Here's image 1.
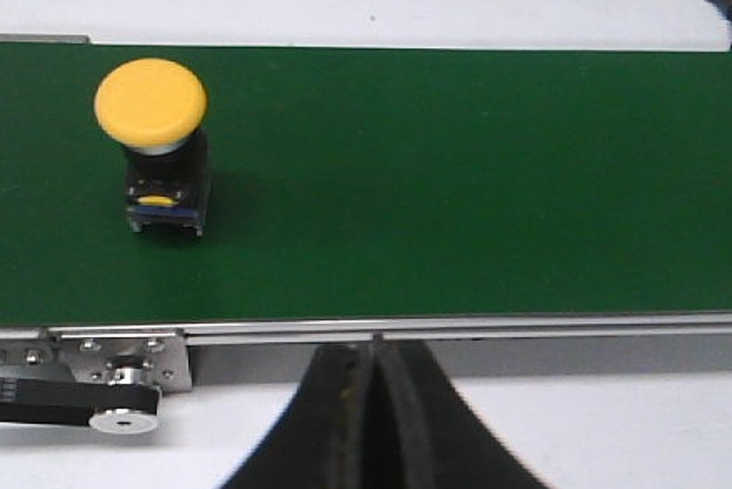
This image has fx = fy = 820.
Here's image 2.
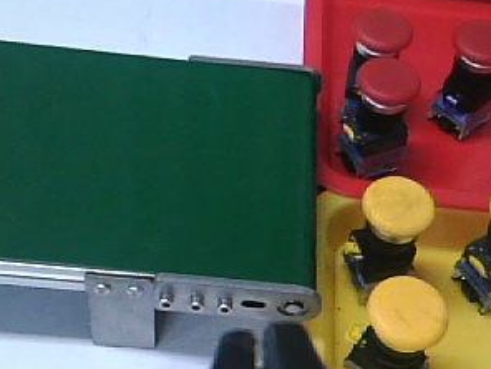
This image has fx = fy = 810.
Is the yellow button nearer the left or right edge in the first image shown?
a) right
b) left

b) left

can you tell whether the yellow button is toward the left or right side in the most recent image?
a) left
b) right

b) right

